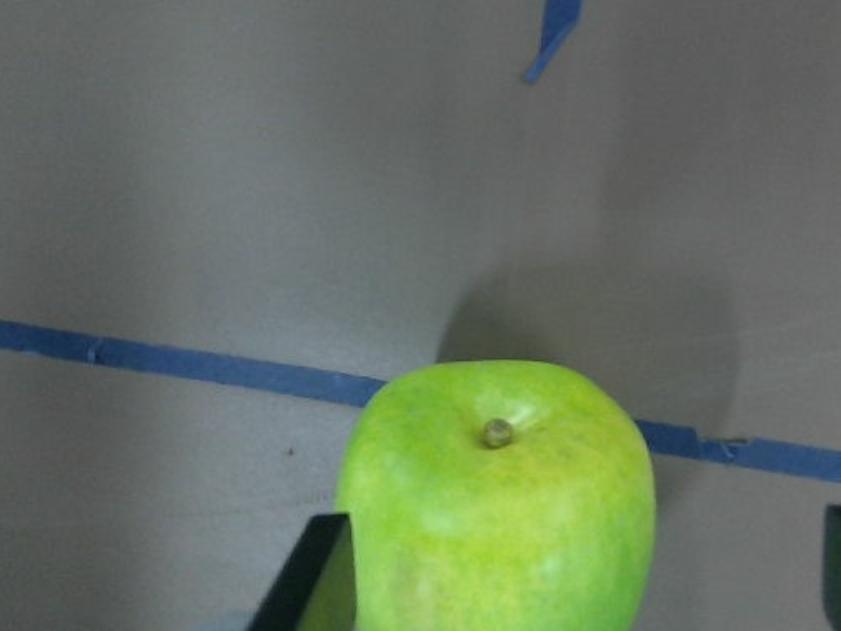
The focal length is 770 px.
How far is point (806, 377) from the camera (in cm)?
22.0
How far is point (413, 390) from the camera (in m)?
0.193
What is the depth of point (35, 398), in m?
0.256
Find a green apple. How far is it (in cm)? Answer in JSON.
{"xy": [495, 488], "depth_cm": 16.9}
